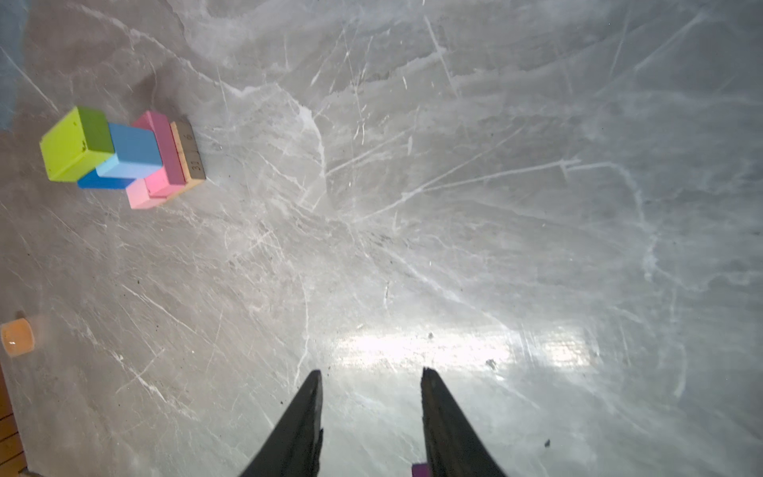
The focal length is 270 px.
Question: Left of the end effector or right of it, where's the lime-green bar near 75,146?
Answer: Left, judging by the image.

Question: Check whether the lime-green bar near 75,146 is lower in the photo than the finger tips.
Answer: No.

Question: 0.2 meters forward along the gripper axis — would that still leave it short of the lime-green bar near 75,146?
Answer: no

